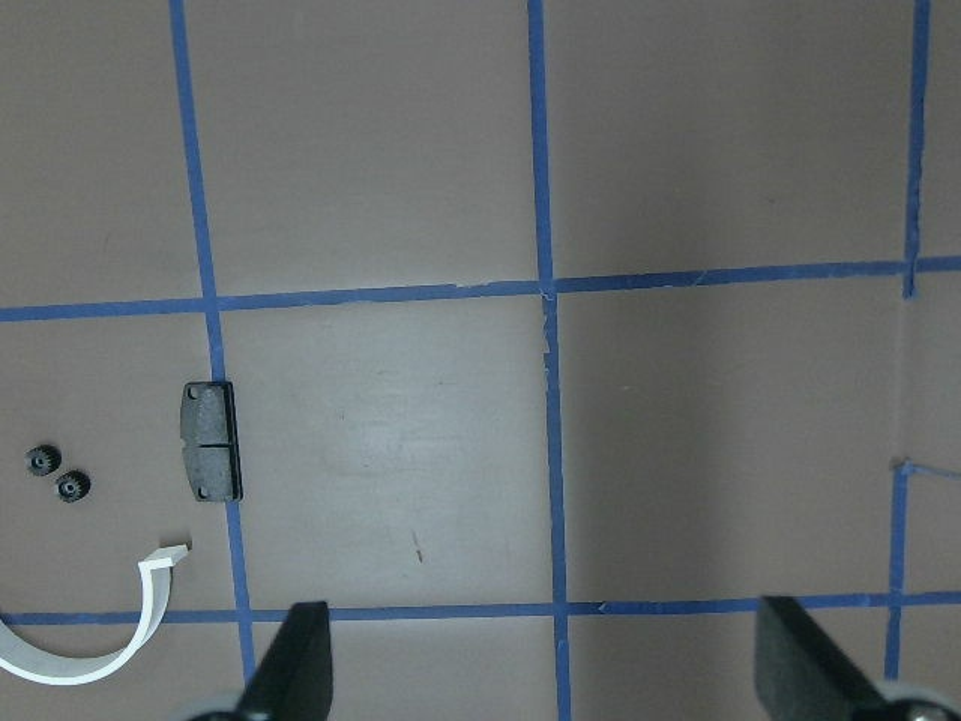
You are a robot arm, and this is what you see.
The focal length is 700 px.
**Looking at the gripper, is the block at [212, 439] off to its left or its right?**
Left, as far as I can tell.

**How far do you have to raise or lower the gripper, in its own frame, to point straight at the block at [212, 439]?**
Move the gripper 3.6 cm down.

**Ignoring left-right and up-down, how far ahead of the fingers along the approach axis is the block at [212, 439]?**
33.9 cm along the approach axis.

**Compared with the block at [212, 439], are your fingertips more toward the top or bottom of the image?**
The fingertips are nearer the bottom of the image than the block at [212, 439].

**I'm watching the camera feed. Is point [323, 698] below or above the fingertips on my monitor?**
In the 2D image, point [323, 698] is below the fingertips.

